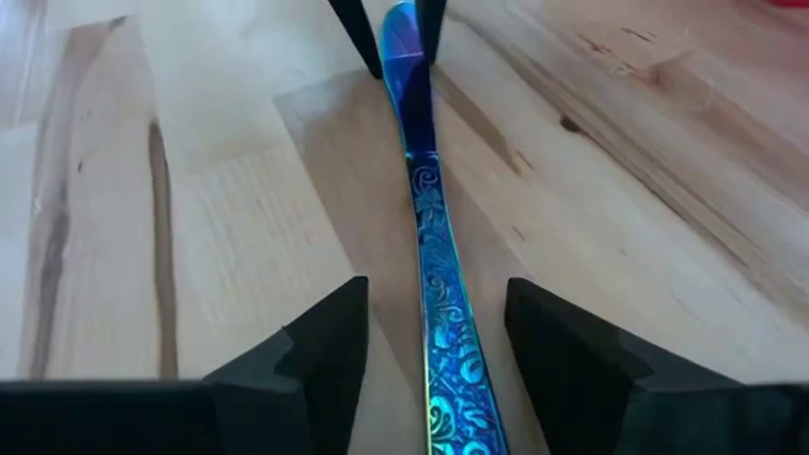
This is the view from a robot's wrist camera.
need to line up on the iridescent blue-purple knife, how much each way
[m] Count right and up as positive.
Answer:
+0.003, -0.015
Need depth of the iridescent blue-purple knife from the camera. [m]
Answer:
0.087
